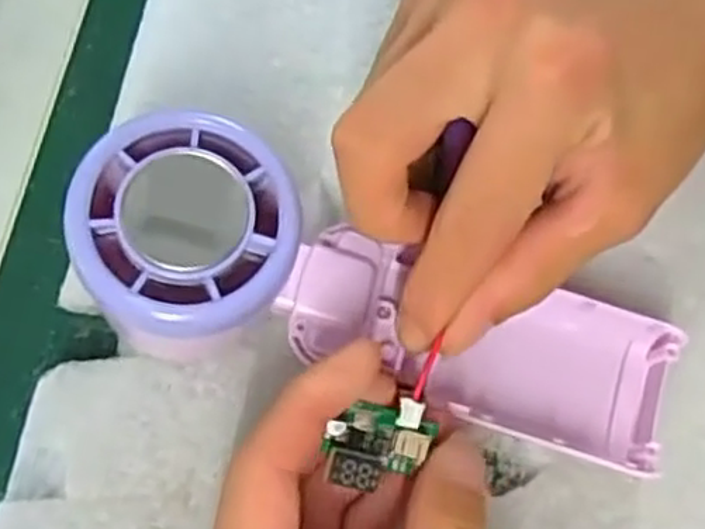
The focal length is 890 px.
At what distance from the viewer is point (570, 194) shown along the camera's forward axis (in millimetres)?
218

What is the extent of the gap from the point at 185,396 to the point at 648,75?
0.489 ft

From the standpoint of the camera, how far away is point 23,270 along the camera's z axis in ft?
0.897

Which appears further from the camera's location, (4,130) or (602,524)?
(4,130)

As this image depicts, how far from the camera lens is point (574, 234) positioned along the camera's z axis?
0.215m

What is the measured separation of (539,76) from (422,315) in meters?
0.063

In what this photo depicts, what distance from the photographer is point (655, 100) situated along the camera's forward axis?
0.681ft

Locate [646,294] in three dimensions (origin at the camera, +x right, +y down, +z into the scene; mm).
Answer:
(89, 9, 271)

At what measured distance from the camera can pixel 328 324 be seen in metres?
0.234

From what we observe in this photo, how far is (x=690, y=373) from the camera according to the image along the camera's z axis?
264 millimetres

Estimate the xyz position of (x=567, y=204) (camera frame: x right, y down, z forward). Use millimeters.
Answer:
(52, -15, 217)

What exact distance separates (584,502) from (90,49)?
0.212m

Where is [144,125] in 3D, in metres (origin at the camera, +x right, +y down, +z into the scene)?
(-0.051, -0.034, 0.218)

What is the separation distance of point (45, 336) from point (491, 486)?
140 mm

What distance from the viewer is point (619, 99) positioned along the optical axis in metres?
0.198

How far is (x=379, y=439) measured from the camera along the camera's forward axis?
0.726 feet

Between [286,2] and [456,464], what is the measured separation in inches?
6.29

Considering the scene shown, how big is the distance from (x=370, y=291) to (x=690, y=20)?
4.14 inches

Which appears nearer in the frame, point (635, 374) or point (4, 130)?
point (635, 374)

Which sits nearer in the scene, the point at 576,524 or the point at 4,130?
the point at 576,524

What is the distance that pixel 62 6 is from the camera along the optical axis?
296 mm
